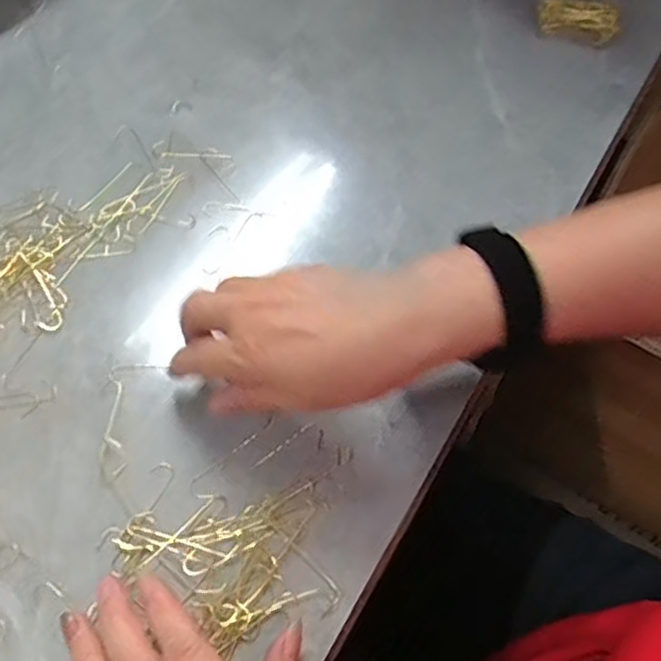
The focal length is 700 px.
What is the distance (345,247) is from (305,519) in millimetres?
196

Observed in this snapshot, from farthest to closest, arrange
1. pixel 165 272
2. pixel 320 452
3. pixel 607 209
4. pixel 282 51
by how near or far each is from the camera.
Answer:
pixel 282 51
pixel 165 272
pixel 320 452
pixel 607 209

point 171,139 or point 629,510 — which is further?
point 629,510

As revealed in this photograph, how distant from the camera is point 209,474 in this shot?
15.43 inches

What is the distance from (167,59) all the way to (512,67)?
30.4 cm

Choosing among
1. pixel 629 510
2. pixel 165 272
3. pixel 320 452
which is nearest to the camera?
pixel 320 452

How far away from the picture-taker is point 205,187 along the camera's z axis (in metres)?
0.51

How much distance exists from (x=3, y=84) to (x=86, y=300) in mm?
238

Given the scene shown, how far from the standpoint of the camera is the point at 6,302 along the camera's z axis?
0.44 meters

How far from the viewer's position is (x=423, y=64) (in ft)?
2.02

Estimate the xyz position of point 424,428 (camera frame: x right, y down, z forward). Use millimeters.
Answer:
(55, 58, 414)

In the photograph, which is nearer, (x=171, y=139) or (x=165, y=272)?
(x=165, y=272)

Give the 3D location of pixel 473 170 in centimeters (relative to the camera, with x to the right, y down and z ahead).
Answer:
(11.3, -12.6, 55.0)

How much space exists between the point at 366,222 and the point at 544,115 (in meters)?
0.21

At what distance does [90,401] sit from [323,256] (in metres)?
0.18

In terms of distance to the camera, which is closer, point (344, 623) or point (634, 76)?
point (344, 623)

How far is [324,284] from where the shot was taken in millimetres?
346

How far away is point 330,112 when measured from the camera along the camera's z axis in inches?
22.79

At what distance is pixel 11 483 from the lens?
38.3cm

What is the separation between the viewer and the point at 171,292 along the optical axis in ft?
1.51

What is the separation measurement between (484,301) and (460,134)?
303 mm

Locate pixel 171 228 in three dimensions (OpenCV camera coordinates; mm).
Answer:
(-112, -72, 489)

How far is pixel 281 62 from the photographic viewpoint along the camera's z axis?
0.60m
